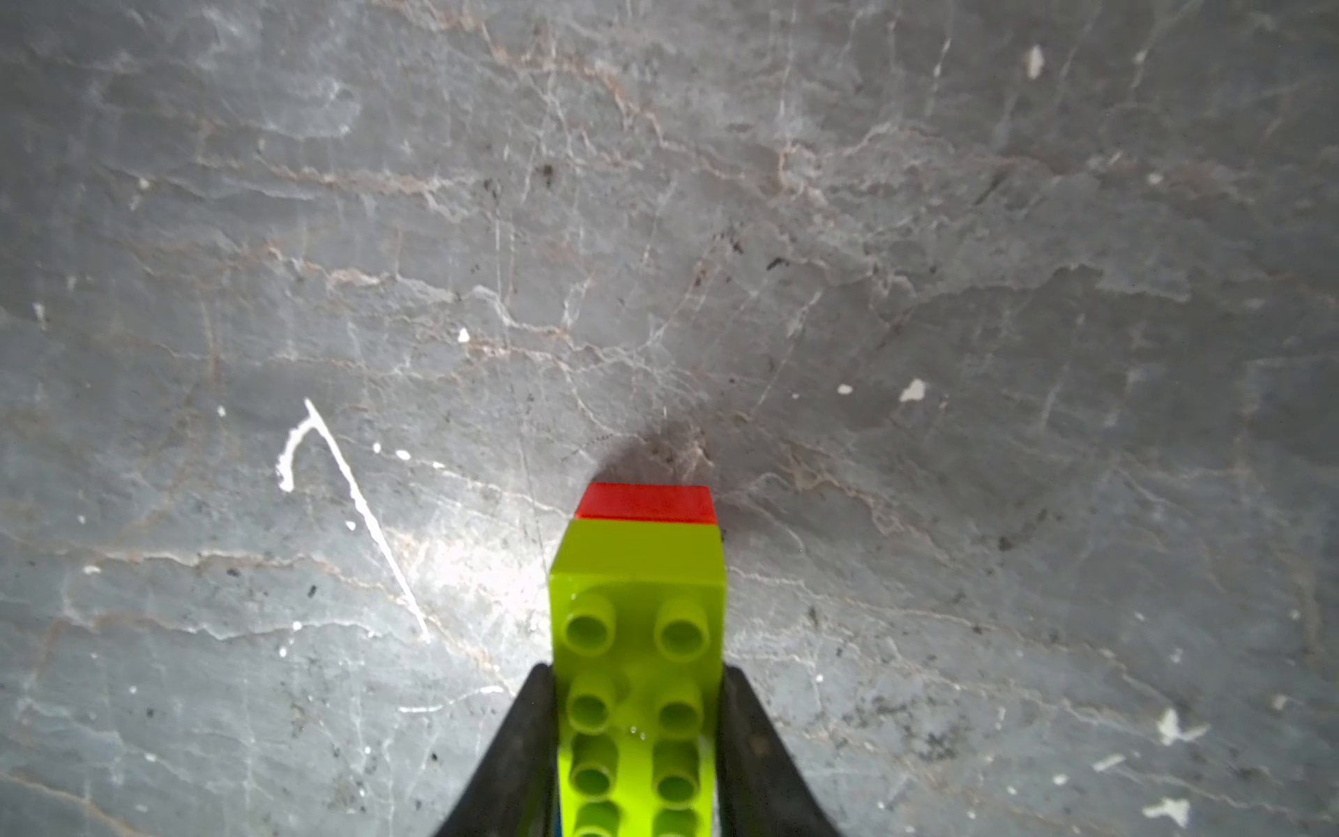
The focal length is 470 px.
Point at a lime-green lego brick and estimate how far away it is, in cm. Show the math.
Pixel: (634, 577)
Opposite edges: (556, 678), (720, 678)
Size in pixels = 720 - 556 = 164 px
Real size: about 3.0 cm
Distance = focal length * real size / size in pixels = 470 * 3.0 / 164 = 8.6 cm
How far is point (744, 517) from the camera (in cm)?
12.1
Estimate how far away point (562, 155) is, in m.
0.109
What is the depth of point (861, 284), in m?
0.110
